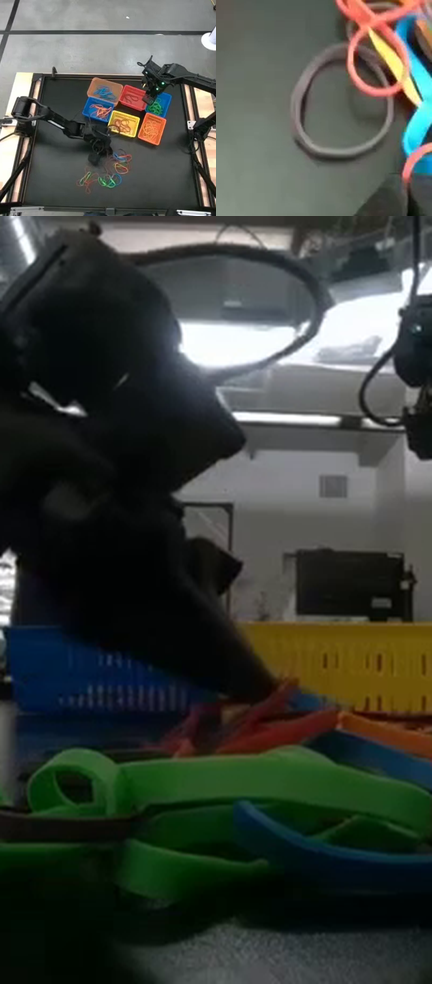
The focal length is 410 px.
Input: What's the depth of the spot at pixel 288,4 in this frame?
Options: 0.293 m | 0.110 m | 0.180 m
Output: 0.180 m
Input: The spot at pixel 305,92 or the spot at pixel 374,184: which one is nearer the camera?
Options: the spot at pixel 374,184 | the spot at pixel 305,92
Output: the spot at pixel 374,184
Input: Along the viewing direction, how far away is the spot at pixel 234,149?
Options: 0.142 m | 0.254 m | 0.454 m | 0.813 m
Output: 0.142 m
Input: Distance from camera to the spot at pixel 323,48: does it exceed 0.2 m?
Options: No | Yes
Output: No
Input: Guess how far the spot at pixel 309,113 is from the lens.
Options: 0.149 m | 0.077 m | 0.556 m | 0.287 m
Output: 0.149 m
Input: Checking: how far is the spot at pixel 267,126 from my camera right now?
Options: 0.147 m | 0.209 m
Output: 0.147 m
